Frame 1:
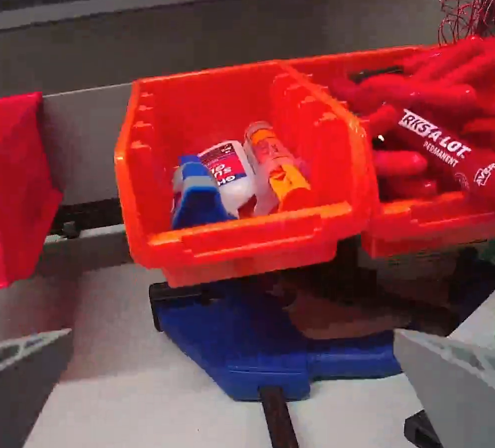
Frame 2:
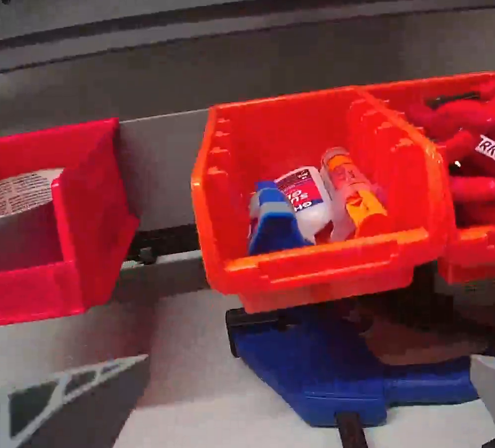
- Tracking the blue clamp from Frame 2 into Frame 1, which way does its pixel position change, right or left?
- left
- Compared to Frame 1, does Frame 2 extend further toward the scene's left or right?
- left
